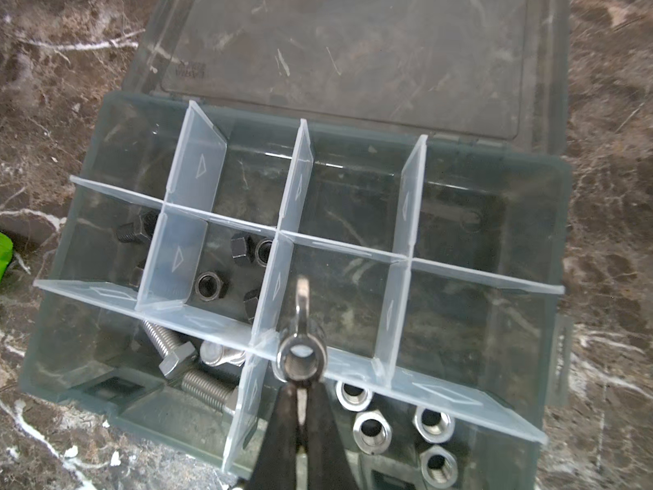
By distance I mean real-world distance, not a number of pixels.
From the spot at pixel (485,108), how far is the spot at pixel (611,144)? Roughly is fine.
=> 83 mm
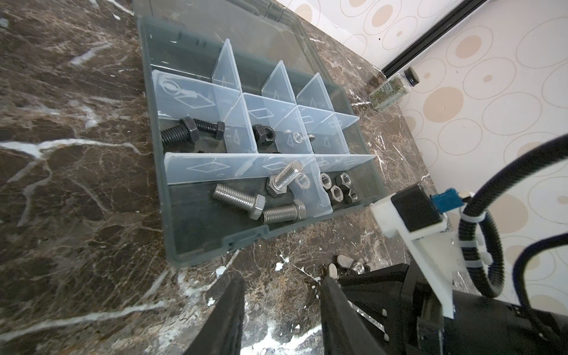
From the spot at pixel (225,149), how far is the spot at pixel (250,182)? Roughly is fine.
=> 44 mm
